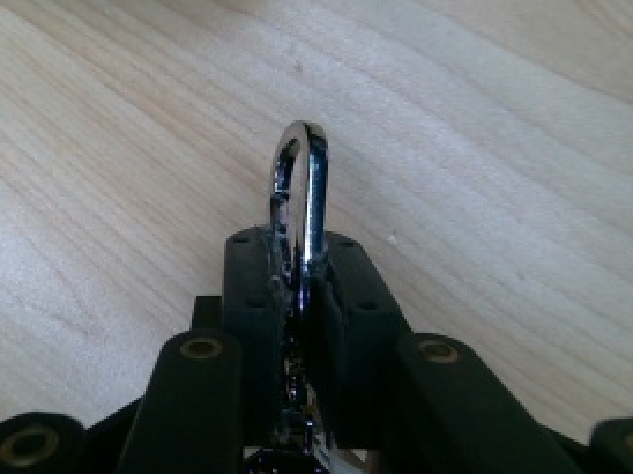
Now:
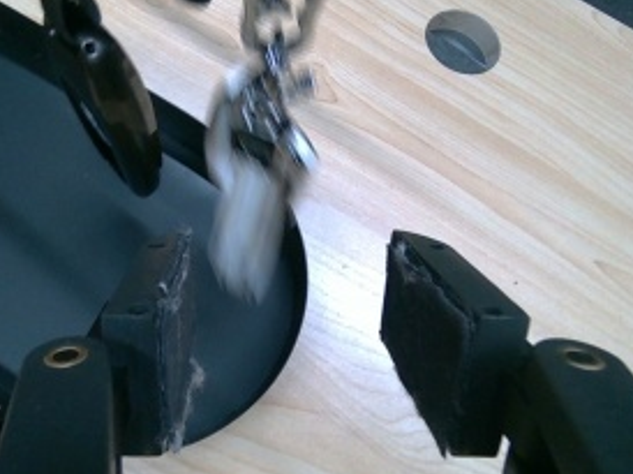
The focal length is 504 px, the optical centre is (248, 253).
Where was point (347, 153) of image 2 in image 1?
out of view
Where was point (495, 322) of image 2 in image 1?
on the gripper
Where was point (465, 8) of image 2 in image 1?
out of view
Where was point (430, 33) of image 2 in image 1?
out of view
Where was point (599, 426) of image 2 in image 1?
on the gripper
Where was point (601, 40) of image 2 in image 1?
out of view
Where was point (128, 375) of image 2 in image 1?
on the gripper
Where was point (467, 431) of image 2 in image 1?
on the gripper
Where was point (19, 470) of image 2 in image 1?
on the gripper
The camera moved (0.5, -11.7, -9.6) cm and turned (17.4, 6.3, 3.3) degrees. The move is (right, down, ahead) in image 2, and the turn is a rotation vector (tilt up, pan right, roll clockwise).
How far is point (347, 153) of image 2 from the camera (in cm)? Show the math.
Match in image 1: out of view, so can't triangulate
Depth ≈ 28.7 cm
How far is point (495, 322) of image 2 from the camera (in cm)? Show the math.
Match in image 1: it moves with the camera, so can't triangulate
Depth ≈ 7.1 cm
